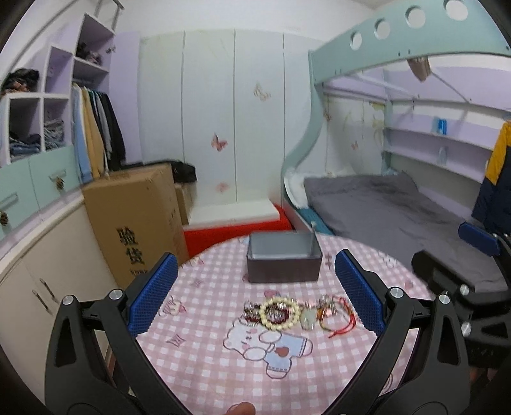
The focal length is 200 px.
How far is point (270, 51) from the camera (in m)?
1.24
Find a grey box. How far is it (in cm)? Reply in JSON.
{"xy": [295, 250], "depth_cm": 43.6}
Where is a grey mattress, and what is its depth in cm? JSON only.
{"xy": [382, 212], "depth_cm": 101.7}
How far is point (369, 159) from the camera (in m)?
1.69
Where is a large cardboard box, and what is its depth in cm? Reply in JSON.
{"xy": [132, 206], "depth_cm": 75.3}
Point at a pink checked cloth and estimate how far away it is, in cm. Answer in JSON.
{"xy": [217, 362], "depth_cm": 20.1}
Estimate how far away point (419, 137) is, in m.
1.23
